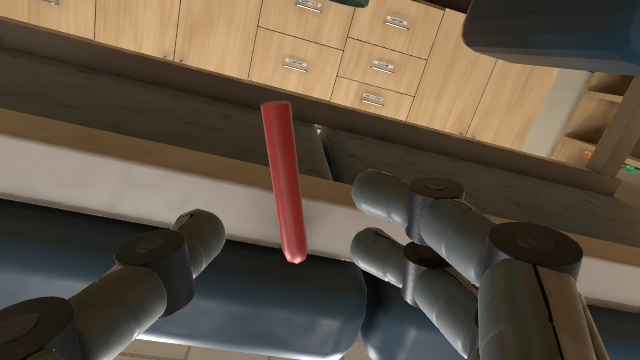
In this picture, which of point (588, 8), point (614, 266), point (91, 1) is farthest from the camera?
point (91, 1)

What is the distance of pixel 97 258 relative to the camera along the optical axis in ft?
0.78

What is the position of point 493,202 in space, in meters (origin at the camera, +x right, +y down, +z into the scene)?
(0.279, 0.036, 0.567)

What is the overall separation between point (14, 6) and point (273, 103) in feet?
7.08

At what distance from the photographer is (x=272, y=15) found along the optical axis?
1.75 metres

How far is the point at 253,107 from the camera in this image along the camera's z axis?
0.75 meters

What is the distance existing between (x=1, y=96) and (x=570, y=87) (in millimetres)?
3198

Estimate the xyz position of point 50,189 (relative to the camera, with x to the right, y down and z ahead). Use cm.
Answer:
(-18.6, 0.7, 24.4)

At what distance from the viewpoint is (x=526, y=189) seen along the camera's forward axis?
0.72 meters

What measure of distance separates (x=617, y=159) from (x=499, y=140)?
4.215 feet

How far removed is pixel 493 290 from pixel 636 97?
1059 millimetres

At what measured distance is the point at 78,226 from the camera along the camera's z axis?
0.809 feet

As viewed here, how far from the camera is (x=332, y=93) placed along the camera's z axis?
1910 millimetres

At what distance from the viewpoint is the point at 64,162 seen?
9.38 inches

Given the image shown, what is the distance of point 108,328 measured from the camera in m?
0.08

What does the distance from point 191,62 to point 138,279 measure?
75.44 inches

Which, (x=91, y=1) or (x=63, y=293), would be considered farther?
(x=91, y=1)

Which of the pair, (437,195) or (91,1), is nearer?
(437,195)

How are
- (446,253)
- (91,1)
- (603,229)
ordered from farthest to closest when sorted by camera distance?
(91,1) → (603,229) → (446,253)

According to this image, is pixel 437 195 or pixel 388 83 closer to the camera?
pixel 437 195

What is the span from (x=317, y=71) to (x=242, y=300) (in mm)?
1740

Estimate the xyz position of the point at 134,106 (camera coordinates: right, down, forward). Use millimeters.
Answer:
(-288, -114, 549)

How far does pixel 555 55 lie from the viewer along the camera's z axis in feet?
1.52
